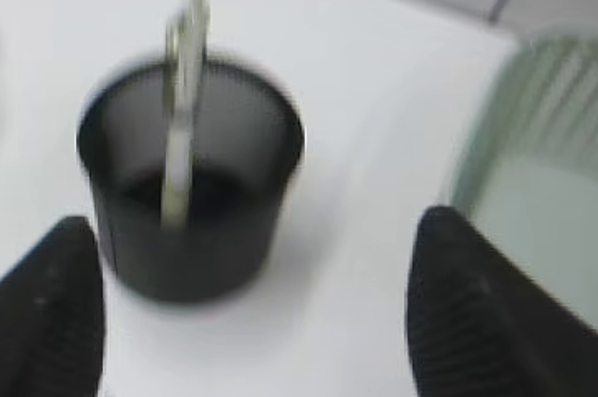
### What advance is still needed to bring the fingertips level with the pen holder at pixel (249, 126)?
About 20.4 cm along the axis.

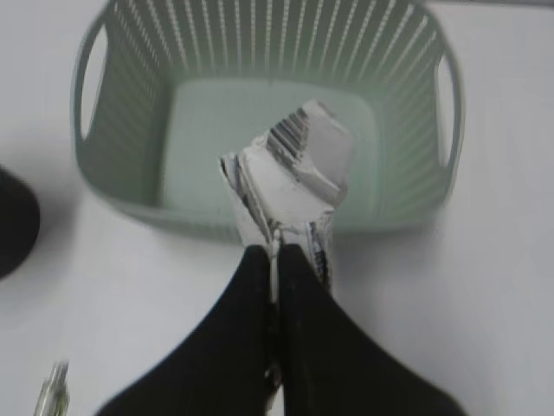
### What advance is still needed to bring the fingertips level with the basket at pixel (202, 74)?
About 23.5 cm along the axis.

